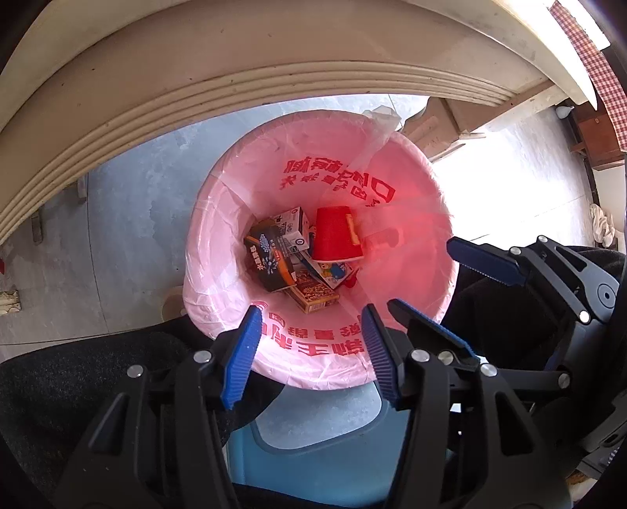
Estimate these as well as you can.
Compare the depth of the cream counter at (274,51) and the red paper cup. Which is farther? Answer: The red paper cup.
I'm about to grab the red paper cup. How wide is it? Answer: 0.065 meters.
